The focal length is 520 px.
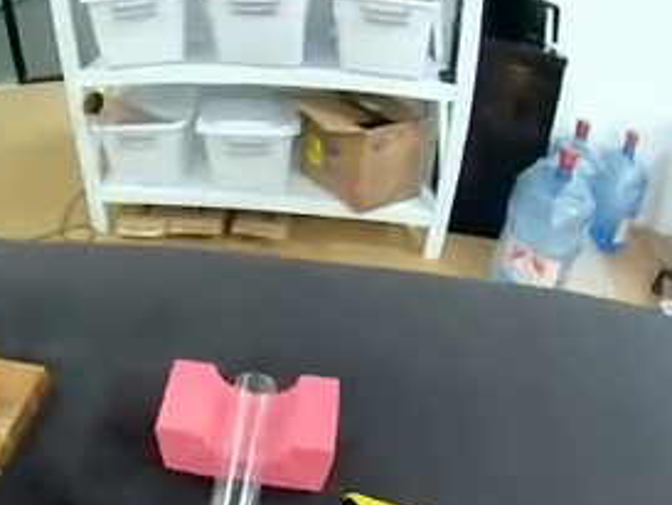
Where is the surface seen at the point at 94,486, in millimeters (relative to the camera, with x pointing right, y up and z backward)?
(-112, -113, -213)

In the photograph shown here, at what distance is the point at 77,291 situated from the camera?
326 millimetres

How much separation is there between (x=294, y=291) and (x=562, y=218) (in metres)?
1.294

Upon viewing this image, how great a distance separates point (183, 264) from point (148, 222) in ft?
4.630

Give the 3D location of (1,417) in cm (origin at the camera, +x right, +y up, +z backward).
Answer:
(-16.9, -8.4, -21.7)

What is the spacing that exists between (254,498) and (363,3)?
1280mm

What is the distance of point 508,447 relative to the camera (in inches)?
10.80

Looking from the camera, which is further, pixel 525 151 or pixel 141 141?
pixel 525 151

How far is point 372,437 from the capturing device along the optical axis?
26.8cm

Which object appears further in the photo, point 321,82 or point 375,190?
point 375,190

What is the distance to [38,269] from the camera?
33.9 cm

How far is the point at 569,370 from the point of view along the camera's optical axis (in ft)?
1.087

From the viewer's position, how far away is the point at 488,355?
0.331 m

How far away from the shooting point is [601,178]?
181.4cm

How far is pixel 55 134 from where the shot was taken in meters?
2.330

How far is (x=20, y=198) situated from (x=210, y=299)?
6.245ft

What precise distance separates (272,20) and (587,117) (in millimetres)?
1357

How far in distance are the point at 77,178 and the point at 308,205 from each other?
1045 mm

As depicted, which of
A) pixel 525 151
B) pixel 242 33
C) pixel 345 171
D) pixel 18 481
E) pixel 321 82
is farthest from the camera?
pixel 525 151

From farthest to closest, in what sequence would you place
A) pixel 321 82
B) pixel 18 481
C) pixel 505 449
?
pixel 321 82, pixel 505 449, pixel 18 481

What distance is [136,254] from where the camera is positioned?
0.365m

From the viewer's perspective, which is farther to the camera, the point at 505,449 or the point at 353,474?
the point at 505,449

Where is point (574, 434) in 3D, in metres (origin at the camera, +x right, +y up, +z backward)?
(0.157, -0.102, -0.288)
